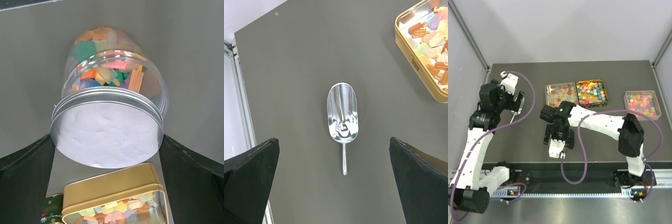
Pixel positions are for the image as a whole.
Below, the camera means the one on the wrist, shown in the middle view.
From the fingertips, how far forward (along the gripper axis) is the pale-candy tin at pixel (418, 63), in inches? 8.6 in
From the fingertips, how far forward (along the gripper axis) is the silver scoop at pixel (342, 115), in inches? 6.5 in
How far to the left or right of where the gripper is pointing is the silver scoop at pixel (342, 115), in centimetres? right 1.8 cm
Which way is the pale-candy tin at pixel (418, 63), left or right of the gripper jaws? right
